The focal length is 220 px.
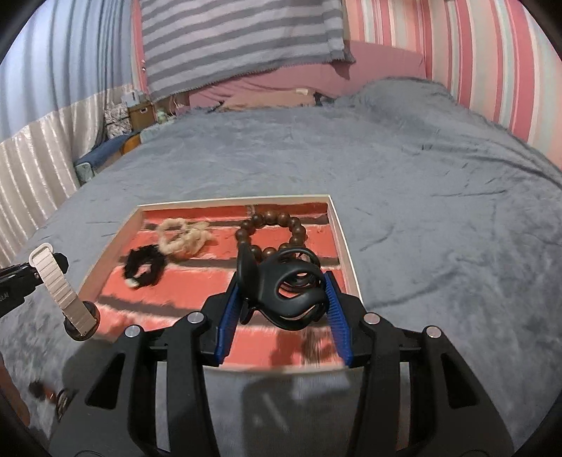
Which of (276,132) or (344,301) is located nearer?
(344,301)

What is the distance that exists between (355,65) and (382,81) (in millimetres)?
288

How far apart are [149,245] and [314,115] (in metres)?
0.933

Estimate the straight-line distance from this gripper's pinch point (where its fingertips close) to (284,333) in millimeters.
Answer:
88

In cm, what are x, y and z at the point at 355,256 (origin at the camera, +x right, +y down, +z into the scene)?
(9.3, 4.2, 26.1)

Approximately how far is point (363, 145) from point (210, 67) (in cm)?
147.2

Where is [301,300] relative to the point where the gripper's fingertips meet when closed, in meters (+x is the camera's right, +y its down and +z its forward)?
(0.008, -0.002, -0.035)

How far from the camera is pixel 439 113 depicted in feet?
1.857

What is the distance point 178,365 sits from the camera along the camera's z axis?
0.049m

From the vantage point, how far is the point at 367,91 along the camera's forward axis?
1122mm

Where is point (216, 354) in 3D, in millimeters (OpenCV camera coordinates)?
(-21, 43, 60)

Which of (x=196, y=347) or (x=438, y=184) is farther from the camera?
(x=438, y=184)

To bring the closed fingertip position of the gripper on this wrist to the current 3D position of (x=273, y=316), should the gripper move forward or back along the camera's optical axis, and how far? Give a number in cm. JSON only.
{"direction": "back", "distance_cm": 3.0}

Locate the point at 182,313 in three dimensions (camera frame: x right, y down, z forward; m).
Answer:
(-0.107, 0.097, 0.203)

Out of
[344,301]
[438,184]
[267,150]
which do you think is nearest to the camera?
[344,301]

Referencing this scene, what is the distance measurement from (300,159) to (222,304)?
472 millimetres

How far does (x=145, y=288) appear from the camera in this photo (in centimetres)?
22.7

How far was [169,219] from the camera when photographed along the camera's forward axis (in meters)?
0.287

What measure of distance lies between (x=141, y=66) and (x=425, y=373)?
253.4 centimetres

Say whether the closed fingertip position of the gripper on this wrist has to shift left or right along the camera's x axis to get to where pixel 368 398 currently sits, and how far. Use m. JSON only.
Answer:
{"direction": "right", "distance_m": 0.022}

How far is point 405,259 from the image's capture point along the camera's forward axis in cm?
24.2

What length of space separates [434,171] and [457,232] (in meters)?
0.218

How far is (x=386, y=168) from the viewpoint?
17.83 inches

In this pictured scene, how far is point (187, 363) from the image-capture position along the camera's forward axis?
5.1 centimetres

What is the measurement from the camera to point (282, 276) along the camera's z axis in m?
0.101

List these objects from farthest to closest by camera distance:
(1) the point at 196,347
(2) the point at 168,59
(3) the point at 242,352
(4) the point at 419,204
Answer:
(2) the point at 168,59
(4) the point at 419,204
(3) the point at 242,352
(1) the point at 196,347
